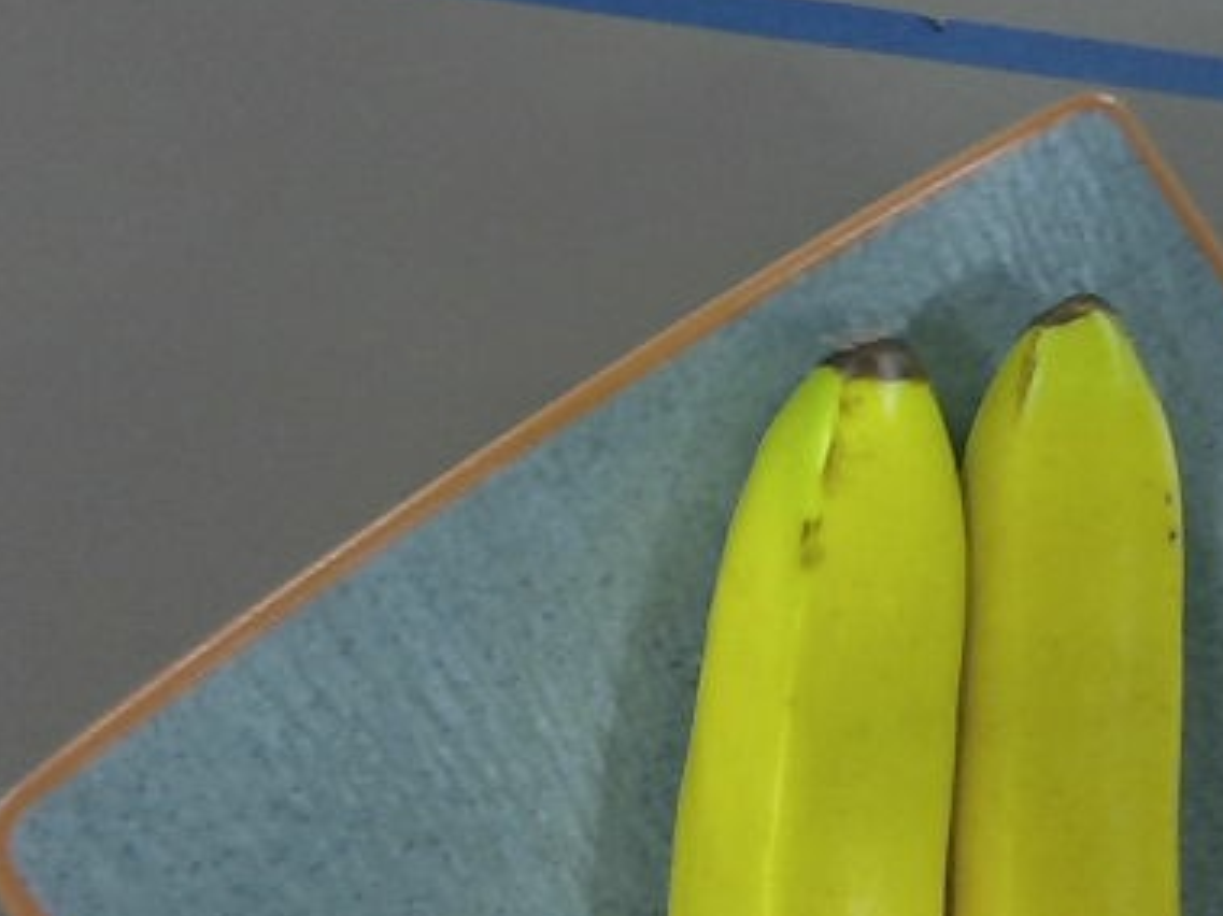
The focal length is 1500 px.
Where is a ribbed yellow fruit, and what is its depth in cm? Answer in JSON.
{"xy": [811, 849], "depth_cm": 21.3}
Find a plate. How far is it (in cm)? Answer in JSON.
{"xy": [337, 888], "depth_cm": 22.2}
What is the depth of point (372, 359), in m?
0.291
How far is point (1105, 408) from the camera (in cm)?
22.9
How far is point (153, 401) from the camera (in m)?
0.281
